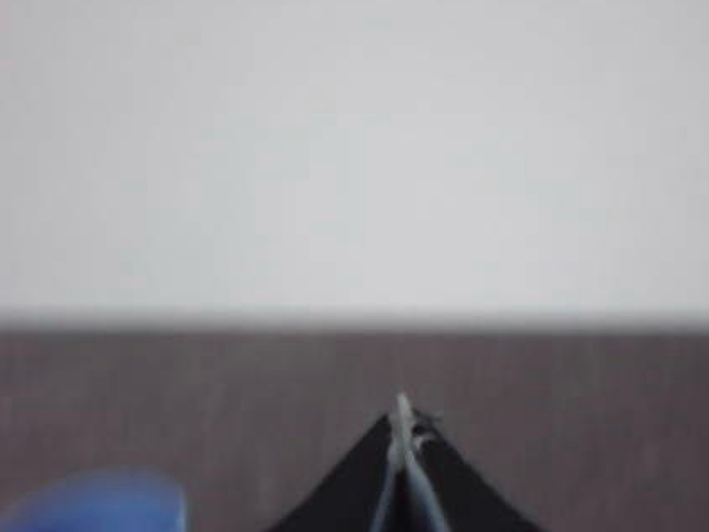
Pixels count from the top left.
[INFO] the cup at (86, 527) camera distance: 38.0 centimetres
[INFO] depth of the surface at (578, 213): 76.4 centimetres
[INFO] the surface at (71, 380) camera depth: 76.2 centimetres
[INFO] camera depth of the surface at (248, 262): 83.6 centimetres
[INFO] the surface at (476, 375) range from camera: 71.2 centimetres
[INFO] the surface at (139, 125) depth from viewpoint: 80.4 centimetres
